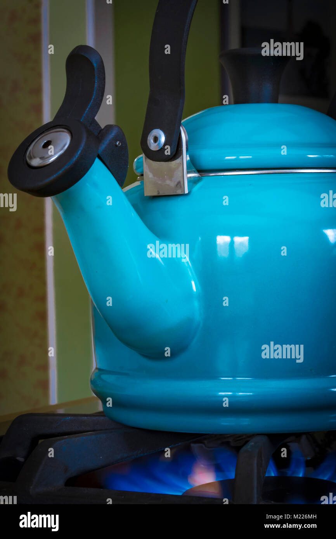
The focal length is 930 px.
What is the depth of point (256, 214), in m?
0.50
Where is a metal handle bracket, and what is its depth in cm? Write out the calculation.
Position in the image: (171, 172)
Endpoints: (147, 196), (188, 153)
Size in the image = √((188 − 147)² + (196 − 153)²) = 59 px
Actual size ≈ 3.2 cm
Distance = focal length × actual size / size in the image = 930 × 3.2 / 59 = 50.4 cm
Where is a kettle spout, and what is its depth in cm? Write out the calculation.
Position in the image: (128, 268)
Endpoints: (78, 182), (178, 351)
Size in the image = √((178 − 78)² + (351 − 182)²) = 196 px
Actual size ≈ 10.4 cm
Distance = focal length × actual size / size in the image = 930 × 10.4 / 196 = 49.3 cm
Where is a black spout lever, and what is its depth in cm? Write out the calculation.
Position in the image: (70, 135)
Endpoints: (41, 196), (101, 57)
Size in the image = √((101 − 41)² + (196 − 57)²) = 151 px
Actual size ≈ 7.8 cm
Distance = focal length × actual size / size in the image = 930 × 7.8 / 151 = 48.0 cm
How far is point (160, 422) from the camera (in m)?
0.52
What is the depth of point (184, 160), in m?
0.51
